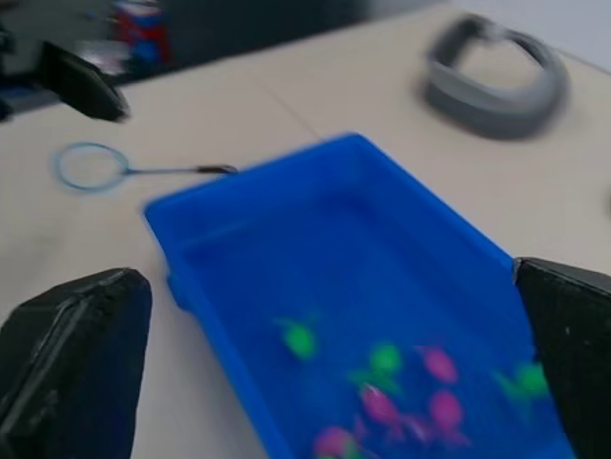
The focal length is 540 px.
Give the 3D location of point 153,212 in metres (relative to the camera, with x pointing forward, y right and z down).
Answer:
(0.394, -0.112, -0.013)

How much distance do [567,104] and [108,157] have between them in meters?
0.53

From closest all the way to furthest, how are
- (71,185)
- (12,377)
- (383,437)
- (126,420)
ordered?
1. (12,377)
2. (126,420)
3. (383,437)
4. (71,185)

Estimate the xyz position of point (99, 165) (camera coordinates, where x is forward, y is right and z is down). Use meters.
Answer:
(0.570, -0.221, -0.068)

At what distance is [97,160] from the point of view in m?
0.58

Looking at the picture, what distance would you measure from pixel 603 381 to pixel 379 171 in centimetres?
39.0

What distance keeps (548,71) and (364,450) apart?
0.47 meters

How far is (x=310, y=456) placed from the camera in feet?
0.98

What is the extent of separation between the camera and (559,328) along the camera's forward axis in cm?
8.5

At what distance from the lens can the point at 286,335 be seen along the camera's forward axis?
0.36 meters

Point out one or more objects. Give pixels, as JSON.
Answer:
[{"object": "net", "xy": [127, 164]}]

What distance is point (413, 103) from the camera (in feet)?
2.15

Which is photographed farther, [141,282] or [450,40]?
[450,40]

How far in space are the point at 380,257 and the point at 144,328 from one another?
1.104 feet

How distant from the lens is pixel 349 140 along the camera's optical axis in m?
0.46

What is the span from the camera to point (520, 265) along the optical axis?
0.10 m

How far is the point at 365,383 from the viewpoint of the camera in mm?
334

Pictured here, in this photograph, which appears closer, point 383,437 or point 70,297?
point 70,297
